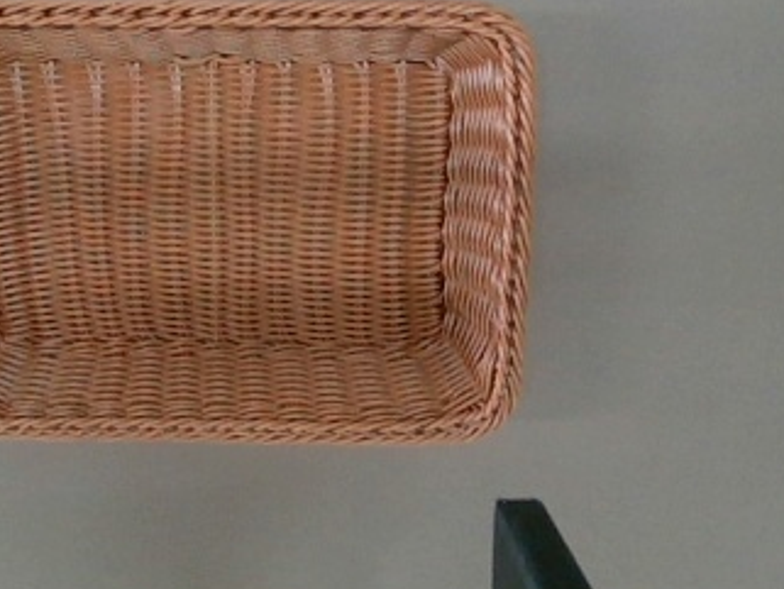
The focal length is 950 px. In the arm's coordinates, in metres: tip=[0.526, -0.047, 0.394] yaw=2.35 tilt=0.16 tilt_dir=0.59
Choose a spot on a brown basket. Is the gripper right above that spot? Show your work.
Brown basket: pixel (179, 218)
Where the gripper would land: (277, 107)
Offset right in the picture: about -0.059 m
Offset up in the picture: about -0.064 m
Picture right, in the arm's axes = (cos(yaw), sin(yaw)) = (cos(2.35), sin(2.35)) = (-0.703, 0.711)
Picture up, in the arm's axes = (-sin(yaw), cos(yaw)) = (-0.711, -0.703)
Move = offset right * picture right + offset up * picture up = -0.059 * (-0.703, 0.711) + (-0.064) * (-0.711, -0.703) = (0.087, 0.003) m
Goal = tip + move = (0.526, -0.047) + (0.087, 0.003) = (0.613, -0.044) m
Length of the move = sqrt(0.087^2 + 0.003^2) = 0.087 m
Lined up (within 0.02 m)? 0.087 >= 0.02, so no
